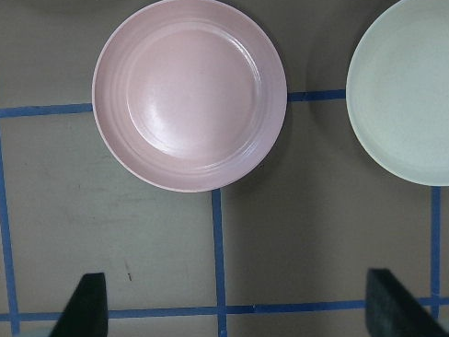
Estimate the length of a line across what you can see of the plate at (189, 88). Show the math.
Real size ≈ 20.3 cm
Opposite edges: (92, 94), (286, 94)
Apparent size = 286 - 92 = 194 px
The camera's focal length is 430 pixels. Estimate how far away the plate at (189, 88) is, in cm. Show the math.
Distance = focal length × real size / apparent size = 430 × 20.3 / 194 = 45.0 cm
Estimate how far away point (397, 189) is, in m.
0.471
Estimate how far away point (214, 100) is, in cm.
46.5
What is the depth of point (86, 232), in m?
0.488
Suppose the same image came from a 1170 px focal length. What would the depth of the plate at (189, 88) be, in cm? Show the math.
Distance = focal length × real size / apparent size = 1170 × 20.3 / 194 = 122.4 cm
